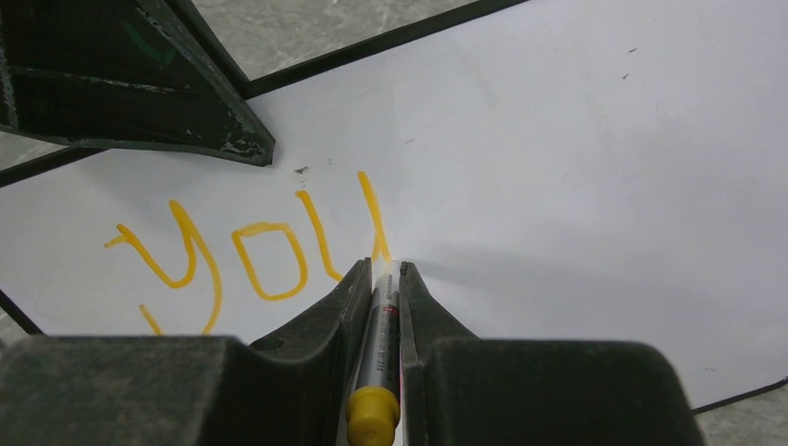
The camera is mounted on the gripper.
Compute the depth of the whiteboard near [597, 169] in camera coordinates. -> About 19.5 cm
